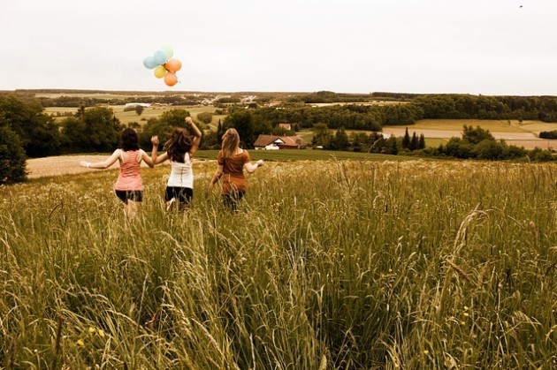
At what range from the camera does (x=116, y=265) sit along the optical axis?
9.37 ft

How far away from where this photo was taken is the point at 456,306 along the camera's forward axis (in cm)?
209

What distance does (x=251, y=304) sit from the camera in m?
2.43

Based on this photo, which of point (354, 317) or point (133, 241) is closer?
point (354, 317)

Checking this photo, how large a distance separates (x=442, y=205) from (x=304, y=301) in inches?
101

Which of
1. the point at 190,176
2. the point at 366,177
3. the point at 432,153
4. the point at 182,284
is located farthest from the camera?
the point at 432,153

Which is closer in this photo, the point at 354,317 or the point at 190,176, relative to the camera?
the point at 354,317

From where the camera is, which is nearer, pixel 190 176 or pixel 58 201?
pixel 58 201

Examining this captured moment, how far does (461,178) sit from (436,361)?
580cm

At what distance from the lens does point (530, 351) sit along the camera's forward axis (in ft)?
6.86

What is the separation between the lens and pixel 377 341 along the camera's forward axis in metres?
2.17

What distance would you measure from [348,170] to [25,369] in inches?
222

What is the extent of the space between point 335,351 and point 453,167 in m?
12.3

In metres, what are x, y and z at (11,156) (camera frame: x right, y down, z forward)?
(-29.39, -3.11, 45.09)

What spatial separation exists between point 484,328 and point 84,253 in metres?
2.80

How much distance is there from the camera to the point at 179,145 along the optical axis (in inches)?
307

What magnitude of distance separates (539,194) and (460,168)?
287 inches

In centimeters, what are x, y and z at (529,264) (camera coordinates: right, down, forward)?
(176, 56, 288)

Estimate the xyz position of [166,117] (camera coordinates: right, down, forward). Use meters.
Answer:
(-16.55, -9.94, 60.72)

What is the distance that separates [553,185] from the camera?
511cm

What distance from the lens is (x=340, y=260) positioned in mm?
2740

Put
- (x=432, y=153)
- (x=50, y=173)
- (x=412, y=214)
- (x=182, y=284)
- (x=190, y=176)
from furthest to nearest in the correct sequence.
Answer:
(x=432, y=153), (x=50, y=173), (x=190, y=176), (x=412, y=214), (x=182, y=284)

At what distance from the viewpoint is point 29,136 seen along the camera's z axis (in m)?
78.9
